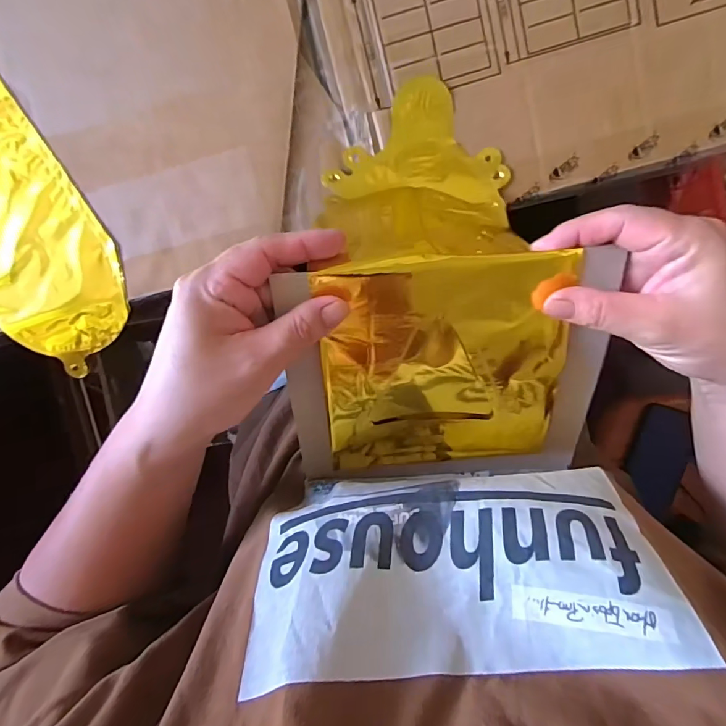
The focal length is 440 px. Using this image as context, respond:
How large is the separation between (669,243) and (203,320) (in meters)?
0.227

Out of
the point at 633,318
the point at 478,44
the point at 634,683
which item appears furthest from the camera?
the point at 478,44

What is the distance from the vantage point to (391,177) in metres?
0.292

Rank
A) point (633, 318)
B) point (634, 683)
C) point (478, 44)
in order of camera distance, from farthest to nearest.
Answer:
1. point (478, 44)
2. point (633, 318)
3. point (634, 683)

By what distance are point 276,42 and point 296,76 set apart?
0.024m

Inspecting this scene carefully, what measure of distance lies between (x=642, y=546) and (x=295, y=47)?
360 mm

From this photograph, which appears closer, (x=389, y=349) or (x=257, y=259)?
(x=257, y=259)

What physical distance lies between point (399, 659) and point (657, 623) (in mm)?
113

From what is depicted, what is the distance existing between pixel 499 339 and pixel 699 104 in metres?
0.210

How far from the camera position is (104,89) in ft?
0.969

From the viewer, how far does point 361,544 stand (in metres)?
0.221

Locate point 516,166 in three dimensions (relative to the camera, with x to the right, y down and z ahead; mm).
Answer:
(103, -131, 292)

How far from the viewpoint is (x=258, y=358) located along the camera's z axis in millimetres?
212

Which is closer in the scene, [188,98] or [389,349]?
[389,349]

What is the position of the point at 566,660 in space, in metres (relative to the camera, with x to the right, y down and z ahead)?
(0.090, 0.132, 0.193)

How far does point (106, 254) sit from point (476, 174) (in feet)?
0.865

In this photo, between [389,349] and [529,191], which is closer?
[389,349]

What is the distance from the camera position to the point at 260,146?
0.294 m

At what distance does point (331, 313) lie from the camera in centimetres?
22.2

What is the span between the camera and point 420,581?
8.51 inches

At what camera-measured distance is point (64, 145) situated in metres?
0.301

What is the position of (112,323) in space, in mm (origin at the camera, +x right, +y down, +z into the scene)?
(-188, -30, 328)

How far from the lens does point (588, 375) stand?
271mm
